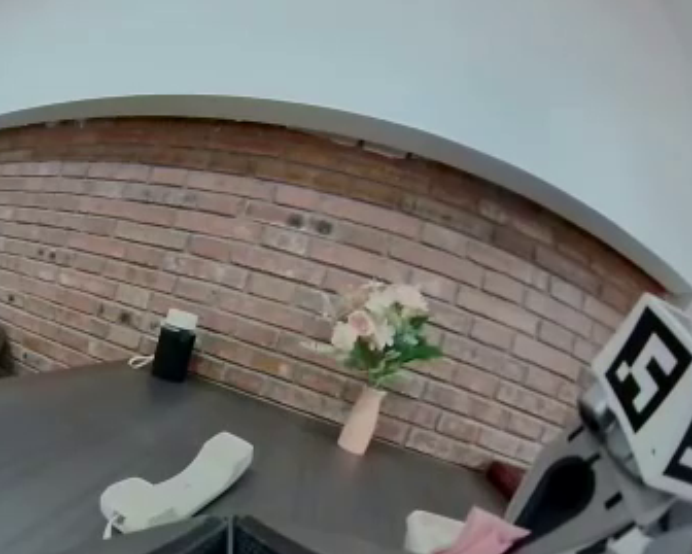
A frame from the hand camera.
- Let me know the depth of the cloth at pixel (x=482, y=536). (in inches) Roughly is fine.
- The distance between the lens and the cloth at pixel (x=482, y=536) is 7 in.
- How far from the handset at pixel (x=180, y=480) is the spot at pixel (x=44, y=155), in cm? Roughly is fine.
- The distance separating the spot at pixel (x=44, y=155) and the handset at pixel (x=180, y=480) is roughly 121 cm.
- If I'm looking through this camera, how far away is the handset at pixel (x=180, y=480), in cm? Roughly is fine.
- Seen from the camera, the handset at pixel (x=180, y=480) lies at a depth of 22 cm.
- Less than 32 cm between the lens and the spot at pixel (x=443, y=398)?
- No.
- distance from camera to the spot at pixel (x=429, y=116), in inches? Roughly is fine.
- In camera coordinates, the spot at pixel (x=429, y=116) has a depth of 28 in.
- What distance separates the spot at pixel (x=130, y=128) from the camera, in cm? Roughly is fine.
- The camera is separated from the spot at pixel (x=130, y=128) by 79 cm.
